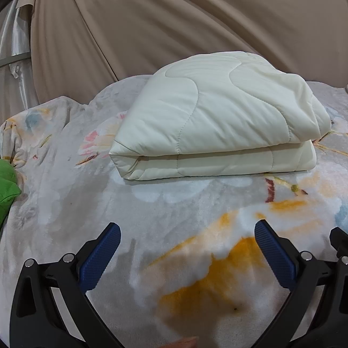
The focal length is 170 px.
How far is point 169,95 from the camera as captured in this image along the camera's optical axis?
0.156 metres

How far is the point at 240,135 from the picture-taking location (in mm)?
135

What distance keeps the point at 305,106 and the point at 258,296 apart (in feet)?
0.565

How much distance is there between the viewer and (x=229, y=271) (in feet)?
0.340

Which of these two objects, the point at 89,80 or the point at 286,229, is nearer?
the point at 286,229

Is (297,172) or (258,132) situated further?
(297,172)

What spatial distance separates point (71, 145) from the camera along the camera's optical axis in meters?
0.352

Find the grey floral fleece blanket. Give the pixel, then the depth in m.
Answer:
(187,214), 0.155 m

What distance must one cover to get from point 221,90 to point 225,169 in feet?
0.278

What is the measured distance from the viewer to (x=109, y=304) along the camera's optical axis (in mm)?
94

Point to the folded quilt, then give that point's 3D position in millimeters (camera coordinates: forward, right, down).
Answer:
(214, 121), at (137, 35, -47)

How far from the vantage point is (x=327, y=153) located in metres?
0.158

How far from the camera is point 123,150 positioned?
0.165m

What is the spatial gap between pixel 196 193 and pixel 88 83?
0.615 m

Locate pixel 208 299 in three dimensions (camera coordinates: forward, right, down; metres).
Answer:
(0.090, 0.022, 0.089)

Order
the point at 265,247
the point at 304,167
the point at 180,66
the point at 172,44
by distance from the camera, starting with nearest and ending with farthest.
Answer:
1. the point at 265,247
2. the point at 304,167
3. the point at 180,66
4. the point at 172,44

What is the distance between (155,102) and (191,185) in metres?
0.099

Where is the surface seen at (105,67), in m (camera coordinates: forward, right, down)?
(0.462, -0.252, -0.379)

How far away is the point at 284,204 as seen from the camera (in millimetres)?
135
